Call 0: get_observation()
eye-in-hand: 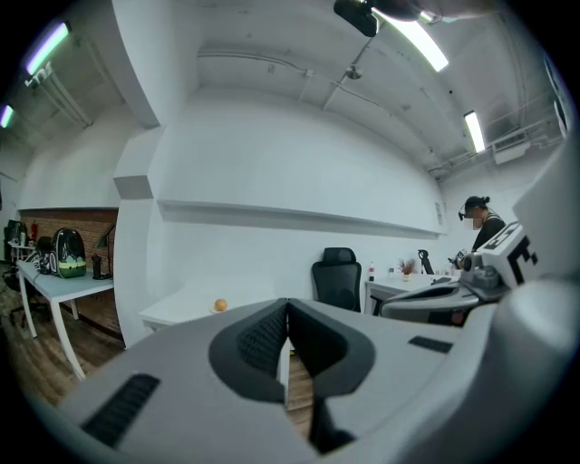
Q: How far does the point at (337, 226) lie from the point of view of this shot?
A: 4.9 feet.
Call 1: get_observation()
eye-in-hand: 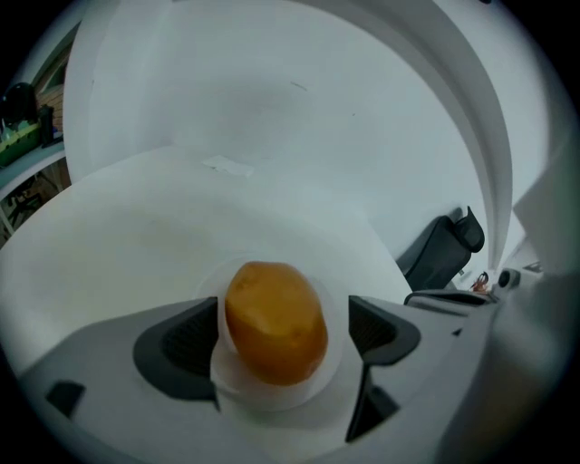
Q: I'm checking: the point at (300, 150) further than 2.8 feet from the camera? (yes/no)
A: No.
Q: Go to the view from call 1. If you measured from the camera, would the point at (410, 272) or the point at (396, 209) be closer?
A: The point at (396, 209).
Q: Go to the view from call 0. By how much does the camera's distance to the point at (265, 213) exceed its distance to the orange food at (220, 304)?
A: 2.0 feet.
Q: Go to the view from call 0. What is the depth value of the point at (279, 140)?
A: 4.2 feet.
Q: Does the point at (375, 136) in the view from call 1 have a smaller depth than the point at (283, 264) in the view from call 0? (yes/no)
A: Yes.
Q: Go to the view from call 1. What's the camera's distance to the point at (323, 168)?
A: 1.4 feet.
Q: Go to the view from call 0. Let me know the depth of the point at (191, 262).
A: 3.4 feet.
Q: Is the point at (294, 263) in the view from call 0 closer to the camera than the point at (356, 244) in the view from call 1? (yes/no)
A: No.
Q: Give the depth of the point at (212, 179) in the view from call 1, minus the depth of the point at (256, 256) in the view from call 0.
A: -3.1 feet.
